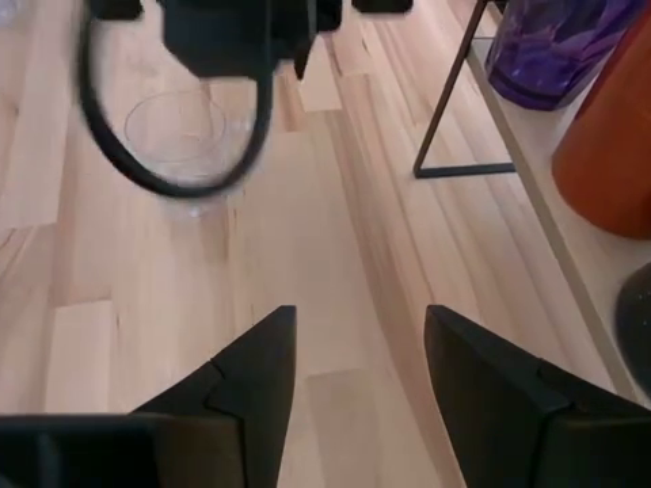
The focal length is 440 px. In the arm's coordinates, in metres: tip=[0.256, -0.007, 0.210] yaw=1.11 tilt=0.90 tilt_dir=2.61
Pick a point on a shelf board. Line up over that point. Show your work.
Shelf board: pixel (598, 256)
Going straight down, the gripper lands at: (316, 441)
Gap right in the picture ≈ 0.136 m
Gap up in the picture ≈ 0.071 m
Picture right, in the arm's axes = (cos(yaw), sin(yaw)) = (cos(1.11), sin(1.11)) = (0.445, 0.896)
Picture up, in the arm's axes = (-sin(yaw), cos(yaw)) = (-0.896, 0.445)
Move = gap right × picture right + gap up × picture up = 0.136 × (0.445, 0.896) + 0.071 × (-0.896, 0.445) = (-0.003, 0.153) m
Target = tip + move = (0.256, -0.007) + (-0.003, 0.153) = (0.253, 0.146) m
Distance to move = √((-0.003)² + 0.153²) = 0.153 m
Lined up before the move (within 0.02 m)? 0.153 ≥ 0.02, so no
